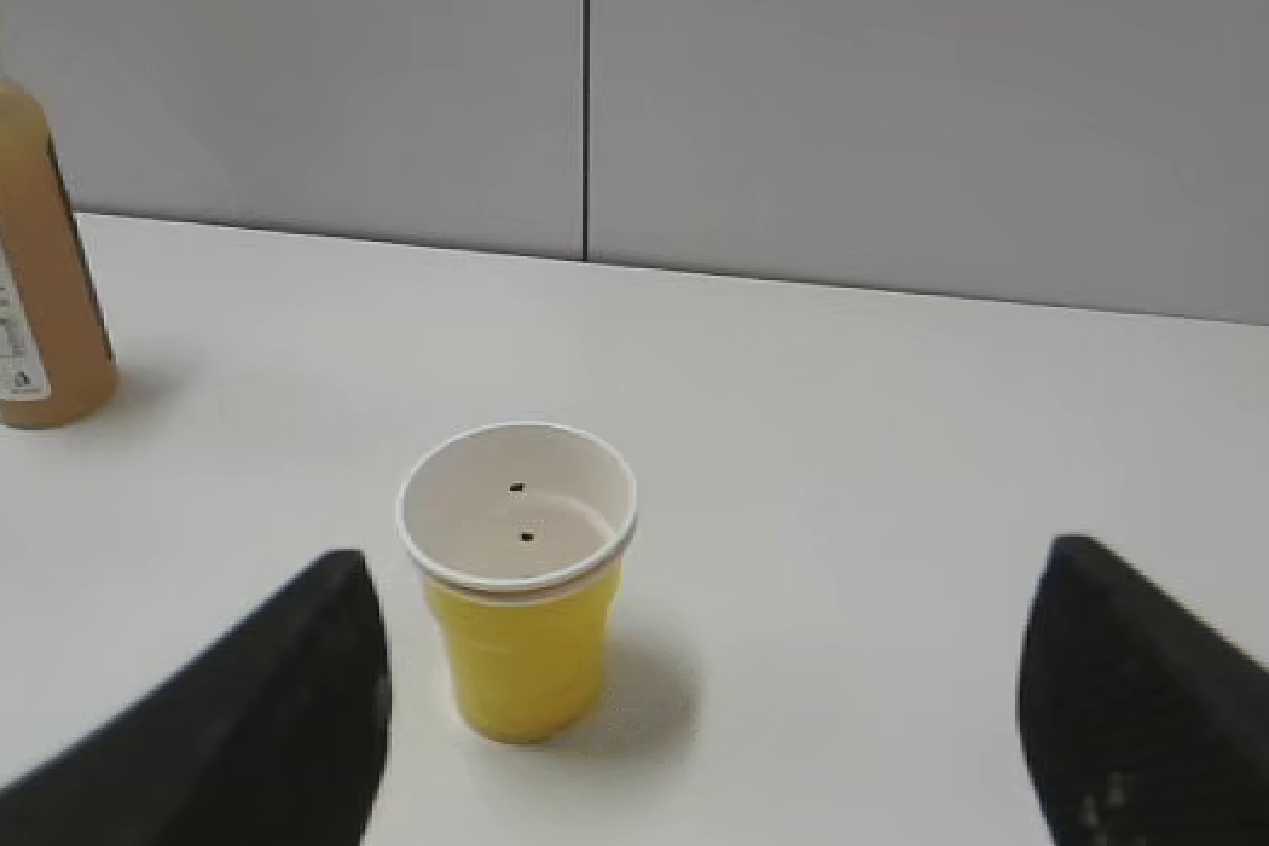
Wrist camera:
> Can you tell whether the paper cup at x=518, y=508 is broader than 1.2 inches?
yep
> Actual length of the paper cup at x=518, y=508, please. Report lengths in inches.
3.8 inches
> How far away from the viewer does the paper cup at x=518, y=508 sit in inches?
15.2 inches
